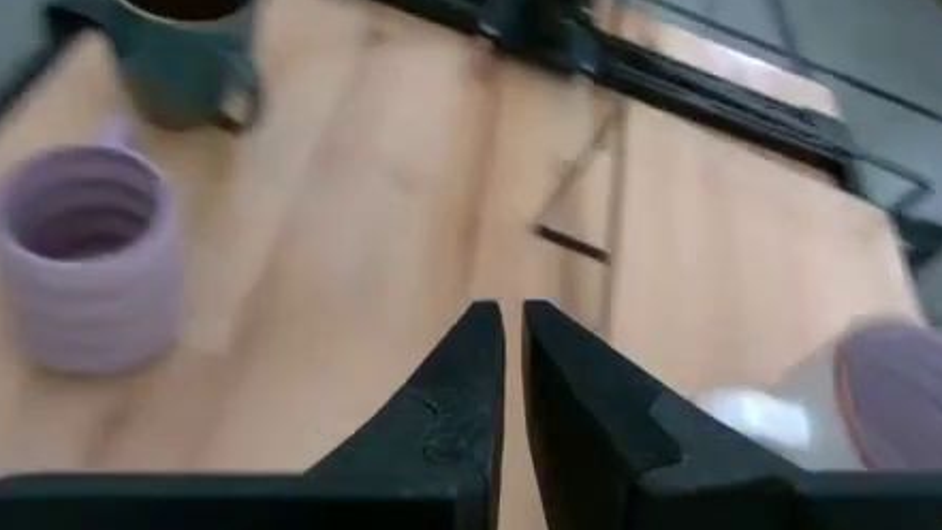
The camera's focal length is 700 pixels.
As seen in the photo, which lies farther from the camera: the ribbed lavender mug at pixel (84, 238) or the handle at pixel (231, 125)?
The handle
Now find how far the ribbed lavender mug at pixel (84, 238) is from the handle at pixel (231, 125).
13.6 centimeters
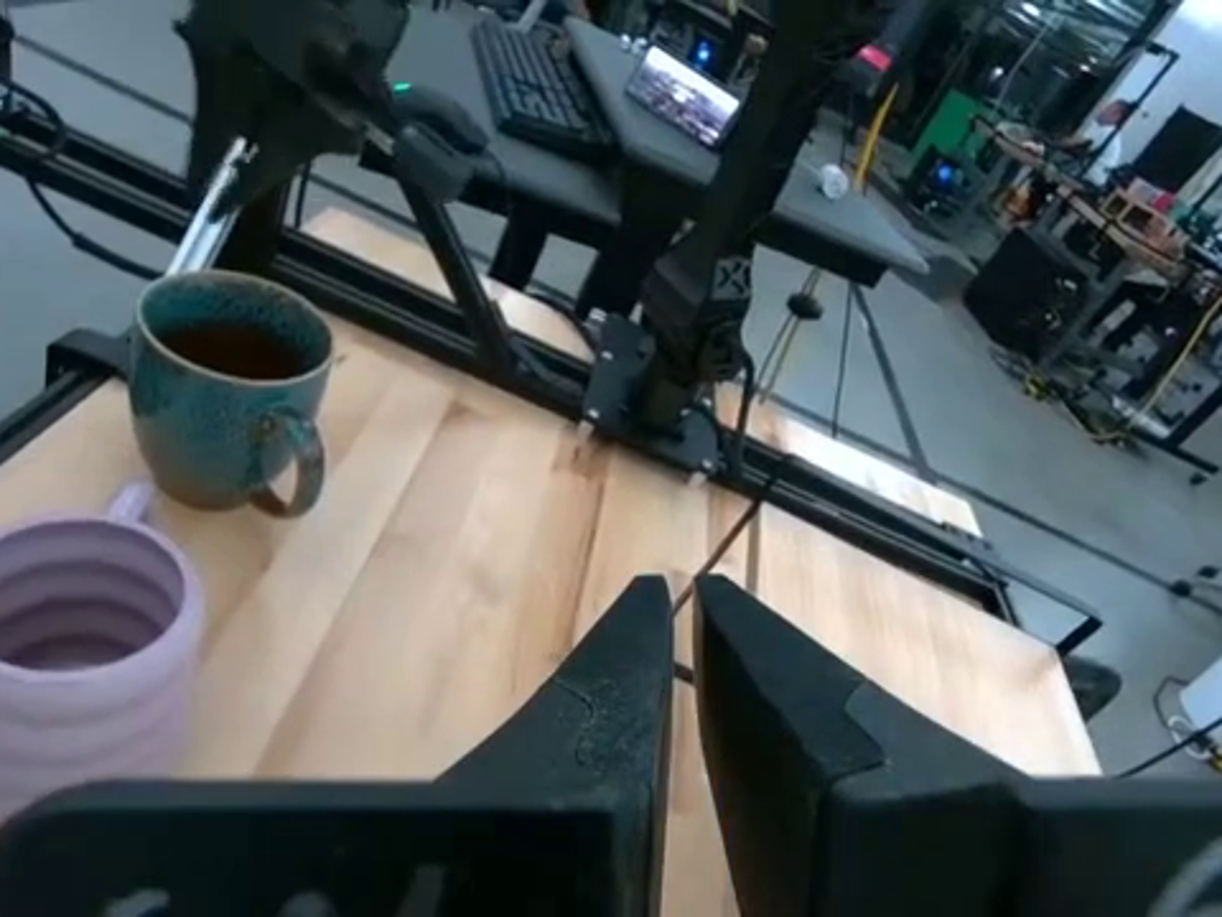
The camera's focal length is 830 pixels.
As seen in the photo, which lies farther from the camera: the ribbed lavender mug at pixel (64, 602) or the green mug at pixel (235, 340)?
The green mug
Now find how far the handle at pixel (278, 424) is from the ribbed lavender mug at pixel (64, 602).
13.0 centimeters
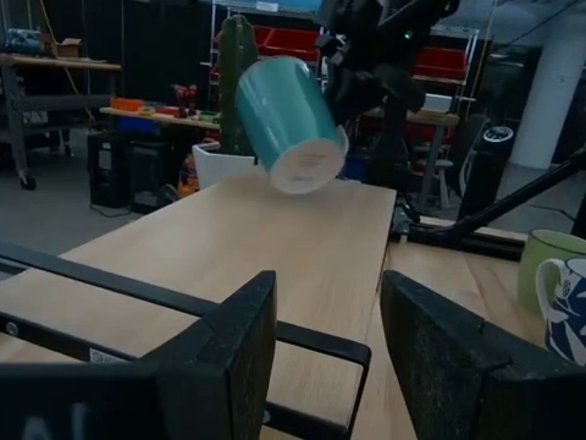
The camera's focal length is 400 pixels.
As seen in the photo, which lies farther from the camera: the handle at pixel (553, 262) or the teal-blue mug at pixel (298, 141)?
The handle
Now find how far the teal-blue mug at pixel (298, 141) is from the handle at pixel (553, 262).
35.2 centimeters
